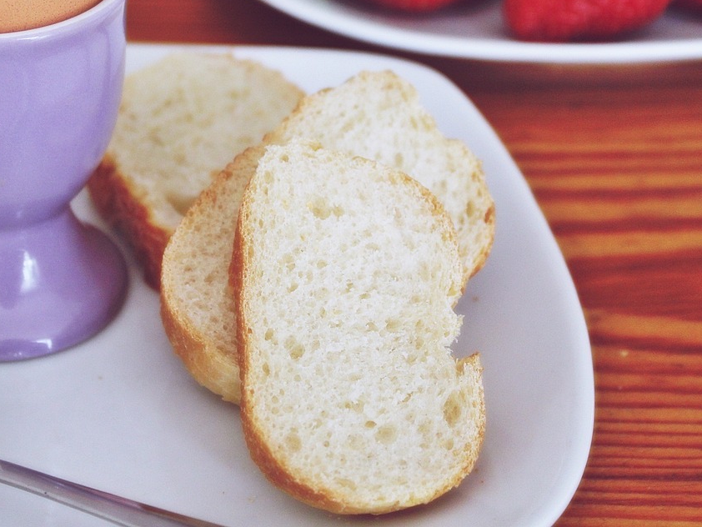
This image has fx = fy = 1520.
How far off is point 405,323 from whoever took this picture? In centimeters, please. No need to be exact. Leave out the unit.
29
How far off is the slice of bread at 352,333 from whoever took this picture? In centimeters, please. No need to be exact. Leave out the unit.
28
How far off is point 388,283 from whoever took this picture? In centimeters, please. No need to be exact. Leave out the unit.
29
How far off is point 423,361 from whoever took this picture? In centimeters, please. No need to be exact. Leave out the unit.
28
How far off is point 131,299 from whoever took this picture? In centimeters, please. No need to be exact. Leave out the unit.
32
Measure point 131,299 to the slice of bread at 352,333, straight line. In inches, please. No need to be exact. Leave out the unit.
2
